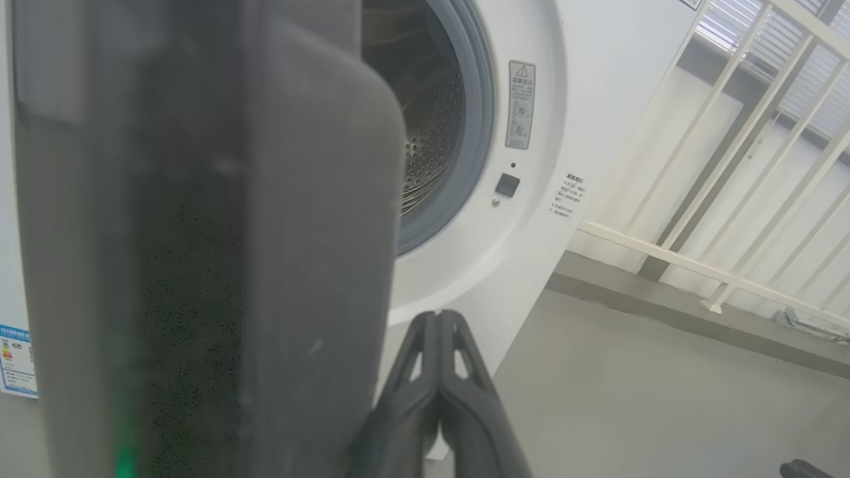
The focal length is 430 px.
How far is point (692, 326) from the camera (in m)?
1.469
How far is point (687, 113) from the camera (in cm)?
130.3
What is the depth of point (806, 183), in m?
1.308
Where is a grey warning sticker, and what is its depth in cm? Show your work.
Position in the image: (520, 99)
Edges: (518, 148), (523, 62)
Span in the image = √((523 - 518)² + (148 - 62)²) = 86 px
Physical span ≈ 8.0 cm
Distance from the camera = focal length × physical span / span in the image = 430 × 8.0 / 86 = 40.0 cm
